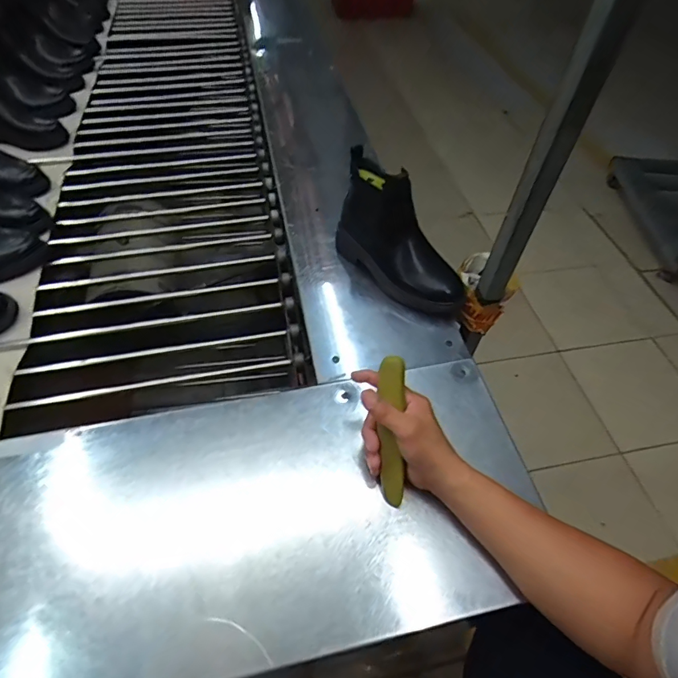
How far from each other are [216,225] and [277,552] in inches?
26.08

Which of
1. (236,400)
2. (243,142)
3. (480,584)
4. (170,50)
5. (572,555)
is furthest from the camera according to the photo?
(170,50)

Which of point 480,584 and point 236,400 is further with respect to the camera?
point 236,400

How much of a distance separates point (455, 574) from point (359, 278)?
44.8 cm

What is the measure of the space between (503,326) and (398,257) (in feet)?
4.346

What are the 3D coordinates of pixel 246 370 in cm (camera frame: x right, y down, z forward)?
(-14.5, 4.9, 69.1)

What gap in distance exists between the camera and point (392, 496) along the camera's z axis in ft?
1.681

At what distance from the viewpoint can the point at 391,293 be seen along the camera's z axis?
2.329 ft

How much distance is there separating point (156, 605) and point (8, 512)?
206mm

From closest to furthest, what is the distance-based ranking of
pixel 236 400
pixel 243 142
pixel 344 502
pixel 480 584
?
pixel 480 584 → pixel 344 502 → pixel 236 400 → pixel 243 142

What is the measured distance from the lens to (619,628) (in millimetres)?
384

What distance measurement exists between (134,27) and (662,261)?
2182 millimetres

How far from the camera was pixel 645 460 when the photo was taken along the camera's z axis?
1.536m

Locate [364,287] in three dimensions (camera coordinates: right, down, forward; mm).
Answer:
(42, -84, 723)

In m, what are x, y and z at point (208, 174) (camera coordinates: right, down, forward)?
(-0.302, -0.381, 1.021)

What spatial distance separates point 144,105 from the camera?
1167 mm

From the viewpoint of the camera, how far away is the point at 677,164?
7.195 feet

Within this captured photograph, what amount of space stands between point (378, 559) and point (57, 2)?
183.5 centimetres

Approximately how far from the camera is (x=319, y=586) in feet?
1.529

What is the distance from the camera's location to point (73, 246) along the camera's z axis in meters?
0.848

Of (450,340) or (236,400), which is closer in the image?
(236,400)

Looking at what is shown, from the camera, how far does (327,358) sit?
0.640 metres

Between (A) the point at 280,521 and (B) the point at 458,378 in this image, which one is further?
(B) the point at 458,378
